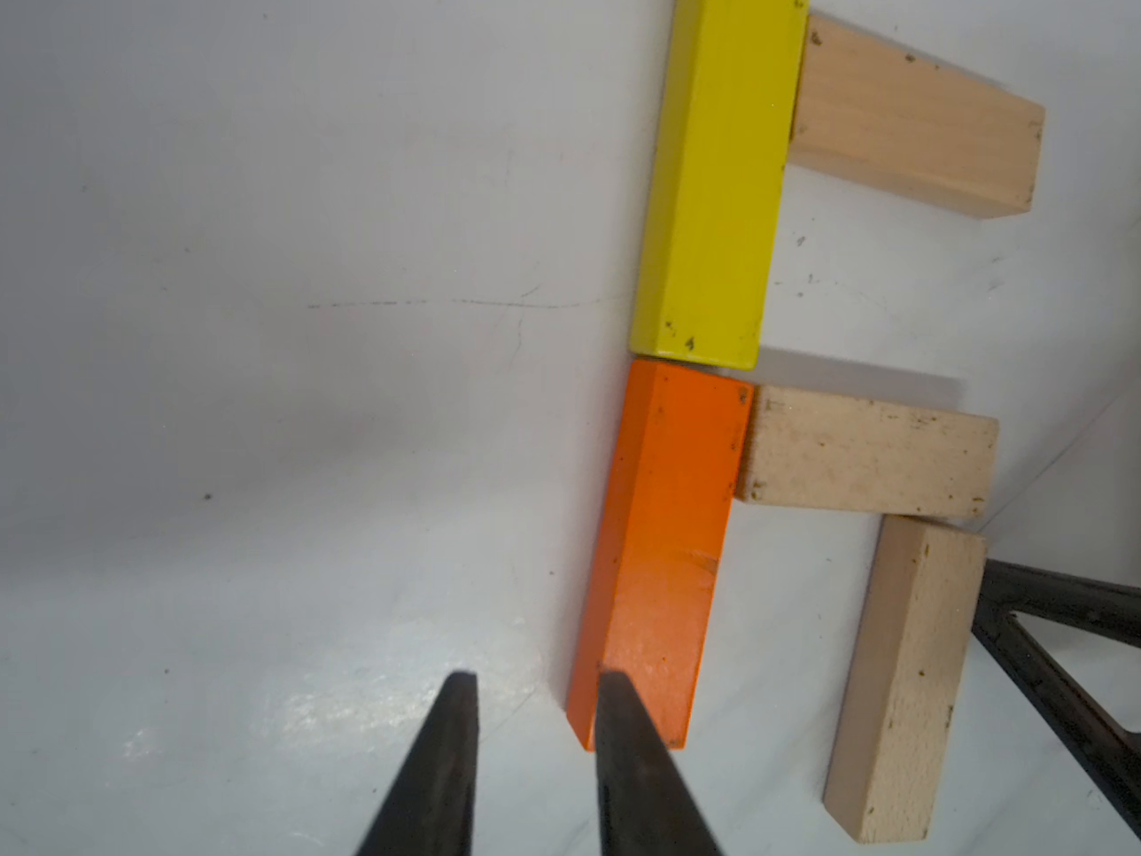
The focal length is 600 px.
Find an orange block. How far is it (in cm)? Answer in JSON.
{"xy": [685, 409], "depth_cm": 14.2}
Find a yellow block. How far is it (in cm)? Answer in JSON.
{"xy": [738, 28], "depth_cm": 13.7}
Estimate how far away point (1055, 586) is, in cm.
17.3
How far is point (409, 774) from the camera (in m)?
0.072
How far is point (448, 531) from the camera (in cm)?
14.0
